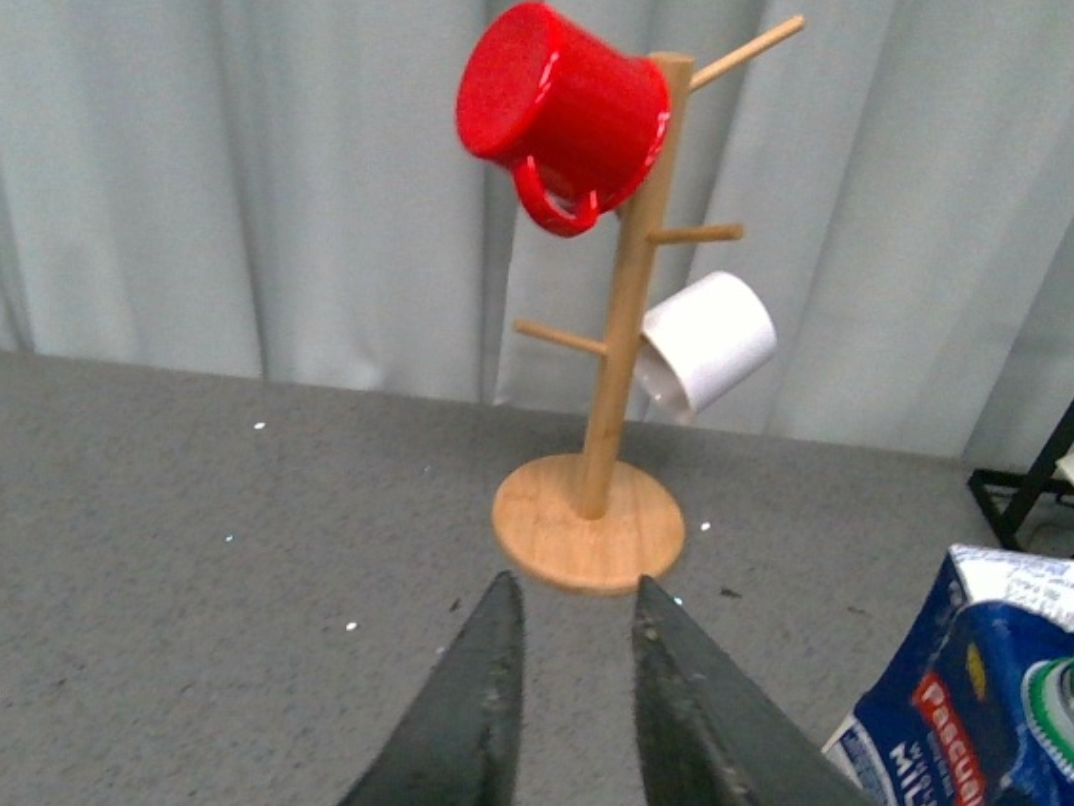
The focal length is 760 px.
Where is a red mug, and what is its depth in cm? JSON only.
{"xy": [556, 105], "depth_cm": 30.7}
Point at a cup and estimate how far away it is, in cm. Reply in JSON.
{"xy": [709, 334], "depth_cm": 42.8}
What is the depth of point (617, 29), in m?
0.462
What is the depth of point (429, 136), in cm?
51.5
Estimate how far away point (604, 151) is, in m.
0.329
